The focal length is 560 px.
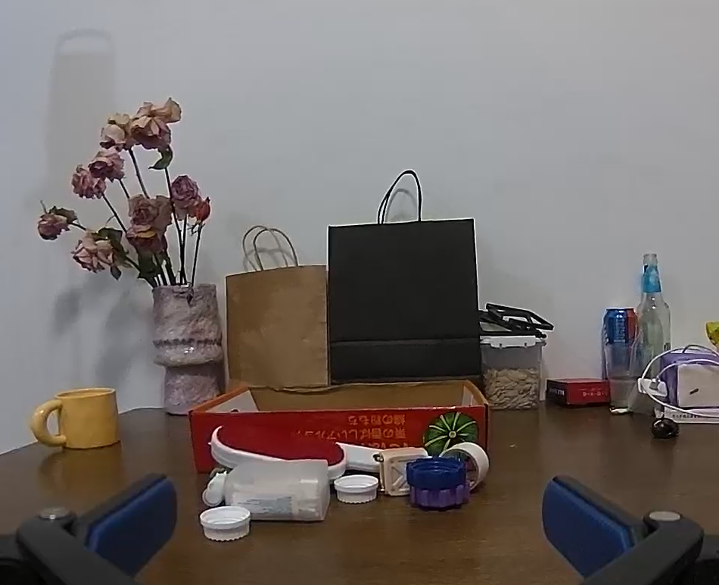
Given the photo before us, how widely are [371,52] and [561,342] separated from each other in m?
0.677

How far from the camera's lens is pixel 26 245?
1.178m

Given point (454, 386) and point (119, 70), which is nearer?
point (454, 386)

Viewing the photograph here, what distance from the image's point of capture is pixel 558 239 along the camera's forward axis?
100.5cm

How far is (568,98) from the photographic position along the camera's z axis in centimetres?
101.0

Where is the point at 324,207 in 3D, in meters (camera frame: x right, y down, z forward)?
(-0.067, -0.163, 1.072)

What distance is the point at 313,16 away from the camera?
1.092 m

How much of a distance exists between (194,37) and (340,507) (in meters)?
1.066

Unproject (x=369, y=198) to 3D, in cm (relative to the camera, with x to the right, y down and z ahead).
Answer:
(1.9, -17.7, 105.9)

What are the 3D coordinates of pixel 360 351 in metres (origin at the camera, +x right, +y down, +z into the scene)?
(0.002, 0.098, 0.941)

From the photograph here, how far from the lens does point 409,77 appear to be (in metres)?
1.057

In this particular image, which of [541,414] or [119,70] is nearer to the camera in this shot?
[541,414]

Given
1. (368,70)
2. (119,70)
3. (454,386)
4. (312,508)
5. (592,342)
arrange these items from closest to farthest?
(312,508), (454,386), (592,342), (368,70), (119,70)

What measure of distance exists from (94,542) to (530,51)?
45.10 inches

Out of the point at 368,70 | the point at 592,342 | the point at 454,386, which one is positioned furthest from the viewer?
the point at 368,70

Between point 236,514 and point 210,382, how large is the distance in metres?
0.626

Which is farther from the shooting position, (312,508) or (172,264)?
(172,264)

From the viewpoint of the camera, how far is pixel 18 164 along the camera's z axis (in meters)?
1.191

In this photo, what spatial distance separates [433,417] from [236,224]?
66.6cm

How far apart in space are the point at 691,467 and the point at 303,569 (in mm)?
411

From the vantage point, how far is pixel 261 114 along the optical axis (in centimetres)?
109.8

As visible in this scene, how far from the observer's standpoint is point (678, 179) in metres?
0.971

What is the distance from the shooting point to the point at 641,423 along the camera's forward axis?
0.710 metres
